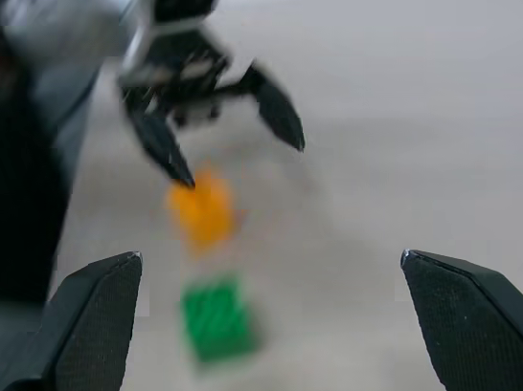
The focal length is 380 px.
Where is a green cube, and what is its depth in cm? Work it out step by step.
Pixel: (216, 317)
Endpoints: (186, 327), (249, 313)
Span in the image = sqrt((249 - 186)**2 + (327 - 313)**2) = 65 px
True span ~ 3.1 cm
Depth = focal length * true span / span in the image = 380 * 3.1 / 65 = 18.1 cm
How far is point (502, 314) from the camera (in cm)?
6.6
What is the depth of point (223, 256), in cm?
25.2
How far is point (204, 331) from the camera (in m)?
0.18
